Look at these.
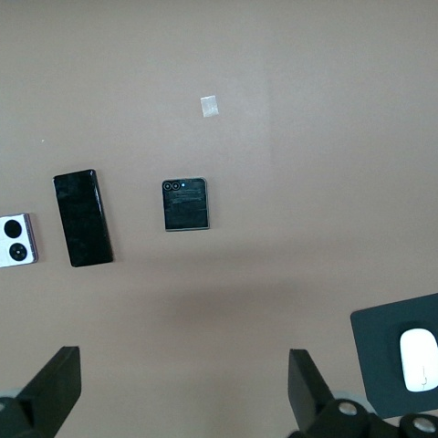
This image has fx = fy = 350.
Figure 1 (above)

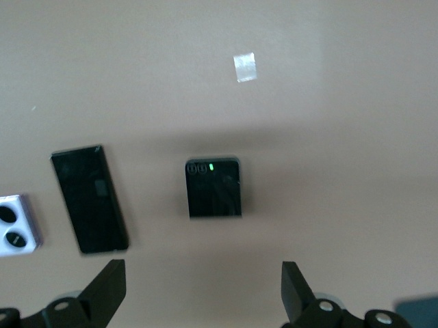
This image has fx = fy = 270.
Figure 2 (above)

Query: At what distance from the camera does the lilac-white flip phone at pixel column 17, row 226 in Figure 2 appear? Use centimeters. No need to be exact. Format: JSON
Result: {"result_cm": 37}
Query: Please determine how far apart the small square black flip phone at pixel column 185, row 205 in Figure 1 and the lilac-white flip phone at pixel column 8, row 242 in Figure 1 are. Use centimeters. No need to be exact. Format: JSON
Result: {"result_cm": 31}
